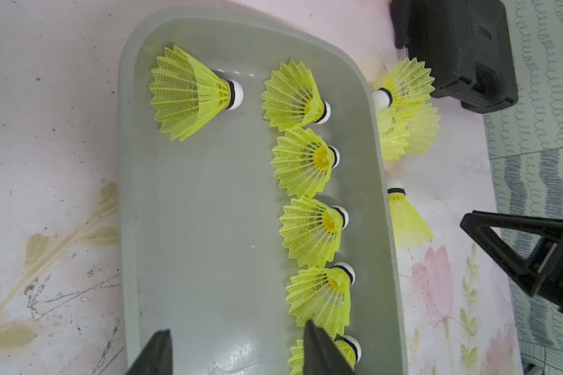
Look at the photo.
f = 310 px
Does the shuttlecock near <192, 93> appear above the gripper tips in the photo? Yes.
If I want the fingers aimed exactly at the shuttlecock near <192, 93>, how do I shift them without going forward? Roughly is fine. Shift 0.04 metres left and 0.03 metres up.
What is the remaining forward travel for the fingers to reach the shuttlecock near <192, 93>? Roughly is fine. Estimated 0.17 metres.
